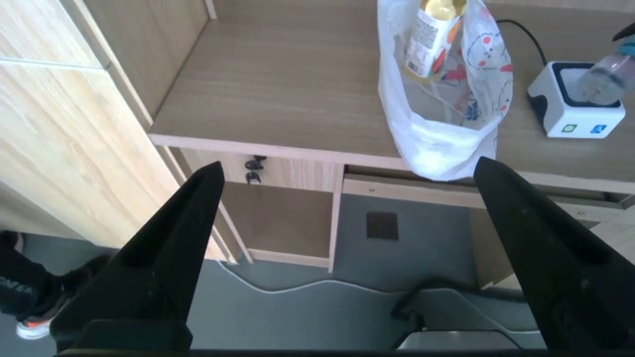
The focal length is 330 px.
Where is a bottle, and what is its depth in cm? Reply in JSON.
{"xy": [438, 23], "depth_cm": 49.1}
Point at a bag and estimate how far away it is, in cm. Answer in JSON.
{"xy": [446, 113], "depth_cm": 54.3}
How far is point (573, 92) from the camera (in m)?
0.498
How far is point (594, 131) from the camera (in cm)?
50.8
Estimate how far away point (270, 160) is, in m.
0.550
